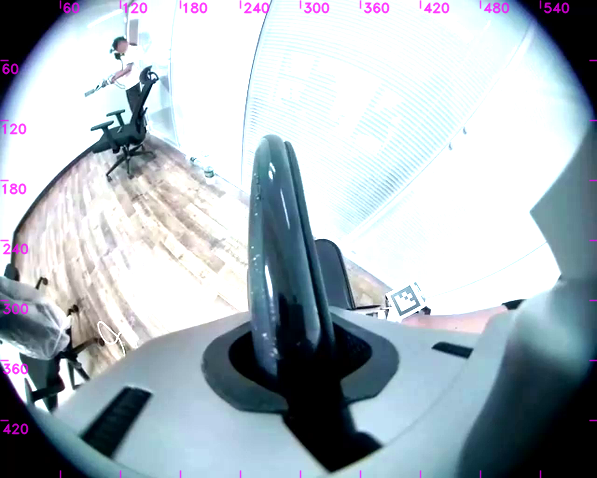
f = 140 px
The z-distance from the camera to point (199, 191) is 45.4 inches.
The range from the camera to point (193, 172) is 48.9 inches.
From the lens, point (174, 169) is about 46.7 inches away.
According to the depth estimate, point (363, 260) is 48.6 inches from the camera.
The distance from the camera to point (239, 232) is 42.6 inches.
